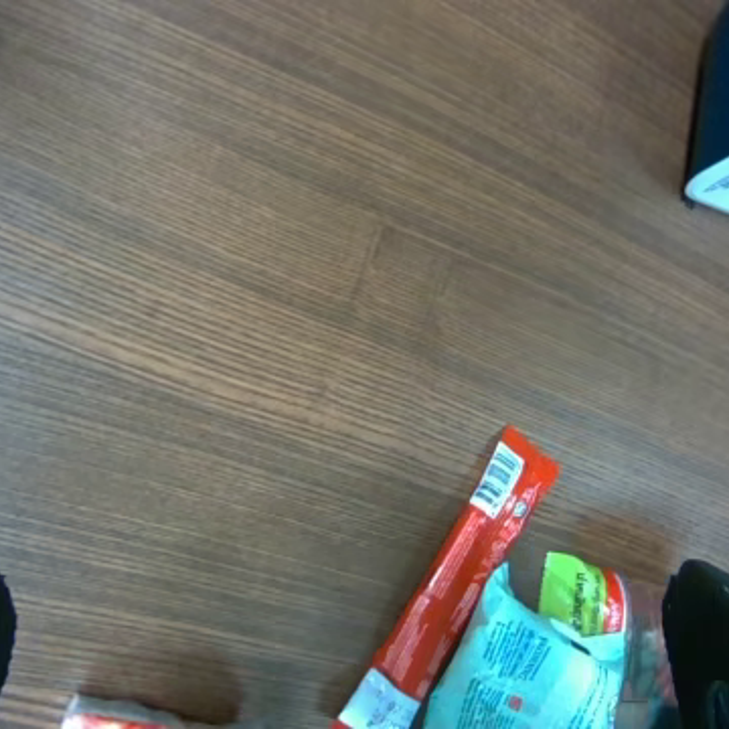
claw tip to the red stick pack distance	23 cm
